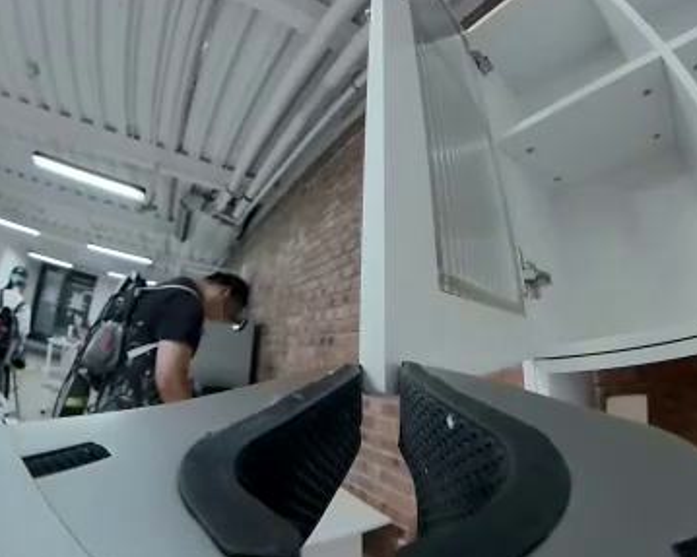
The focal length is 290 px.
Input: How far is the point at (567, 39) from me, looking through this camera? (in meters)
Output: 0.389 meters
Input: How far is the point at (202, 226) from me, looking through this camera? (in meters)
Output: 3.341 meters
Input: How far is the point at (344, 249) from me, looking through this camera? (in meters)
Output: 1.358 meters
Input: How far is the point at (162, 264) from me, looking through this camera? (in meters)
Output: 4.510 meters
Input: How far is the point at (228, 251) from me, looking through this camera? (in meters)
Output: 3.912 meters
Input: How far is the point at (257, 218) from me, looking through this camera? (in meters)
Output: 3.020 meters
